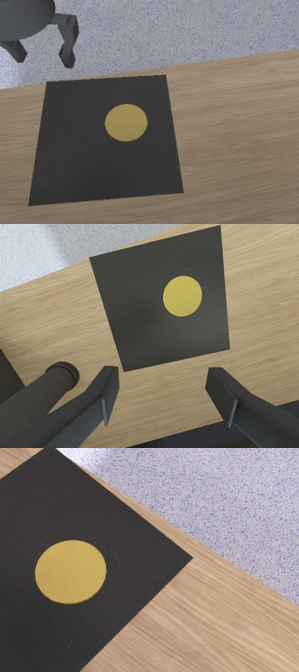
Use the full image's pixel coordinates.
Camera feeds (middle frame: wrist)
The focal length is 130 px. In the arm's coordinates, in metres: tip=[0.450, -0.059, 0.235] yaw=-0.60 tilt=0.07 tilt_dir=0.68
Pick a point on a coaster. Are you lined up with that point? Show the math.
Coaster: pixel (182, 296)
Spot straight below the gripper: (150, 321)
Offset right in the image ≈ 0.080 m
Offset up in the image ≈ 0.068 m
Image right, in the arm's axes = (cos(yaw), sin(yaw)) = (cos(-0.60), sin(-0.60)) = (0.825, -0.565)
Image up, in the arm's axes = (-sin(yaw), cos(yaw)) = (0.565, 0.825)
Move = offset right × image right + offset up × image up = 0.080 × (0.825, -0.565) + 0.068 × (0.565, 0.825) = (0.104, 0.011) m
New position = tip + move = (0.450, -0.059) + (0.104, 0.011) = (0.554, -0.048) m
Length of the move = √(0.104² + 0.011²) = 0.105 m
Lined up (within 0.02 m)? 0.105 ≥ 0.02, so no
